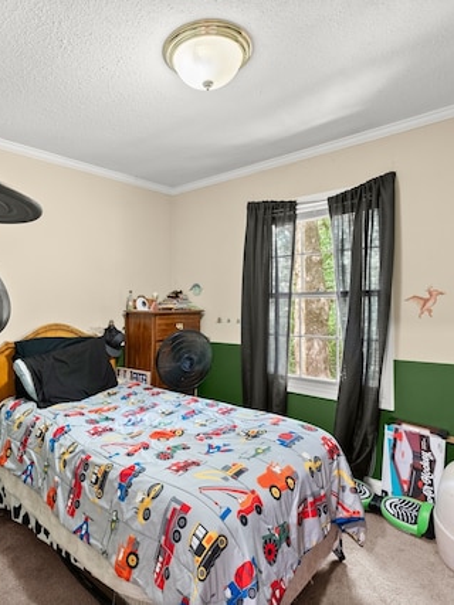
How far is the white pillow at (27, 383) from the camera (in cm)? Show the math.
Endpoints: (16, 359), (36, 402)
True span ≈ 32.2 cm
Span in pixels = √((36 − 16)² + (402 − 359)²) = 47 px
Focal length ≈ 390 px
Distance = focal length × true span ÷ span in pixels = 390 × 32.2 ÷ 47 = 267.2 cm
